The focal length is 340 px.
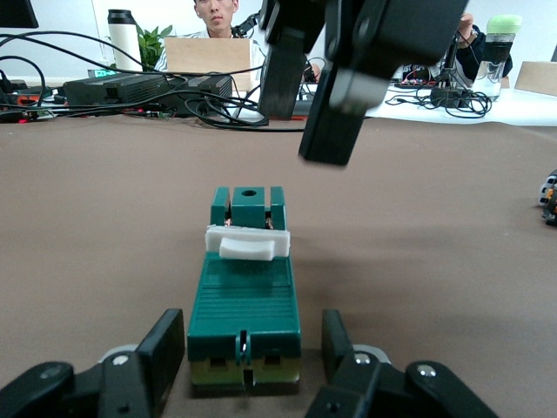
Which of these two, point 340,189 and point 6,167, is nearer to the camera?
point 340,189

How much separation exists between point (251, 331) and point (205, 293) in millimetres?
30

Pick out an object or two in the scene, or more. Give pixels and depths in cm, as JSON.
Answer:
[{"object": "white slider", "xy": [245, 244], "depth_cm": 14.9}]

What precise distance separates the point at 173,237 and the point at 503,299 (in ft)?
0.70

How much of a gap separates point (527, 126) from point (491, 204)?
0.43 metres

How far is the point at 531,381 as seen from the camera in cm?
14.2

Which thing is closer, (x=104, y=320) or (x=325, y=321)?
(x=325, y=321)

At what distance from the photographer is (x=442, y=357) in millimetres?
153

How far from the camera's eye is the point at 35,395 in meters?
0.09

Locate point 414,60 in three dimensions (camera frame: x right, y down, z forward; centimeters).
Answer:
(4.9, -5.5, 12.2)

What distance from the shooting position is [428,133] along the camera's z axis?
0.54 metres

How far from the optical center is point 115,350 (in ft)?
0.48

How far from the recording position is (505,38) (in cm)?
85.7

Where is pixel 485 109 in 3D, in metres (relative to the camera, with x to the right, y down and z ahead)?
(0.470, -0.238, 0.770)

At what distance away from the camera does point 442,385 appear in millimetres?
97

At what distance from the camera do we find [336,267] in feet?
0.70

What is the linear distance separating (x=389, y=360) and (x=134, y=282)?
14.5cm

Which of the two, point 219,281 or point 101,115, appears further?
point 101,115
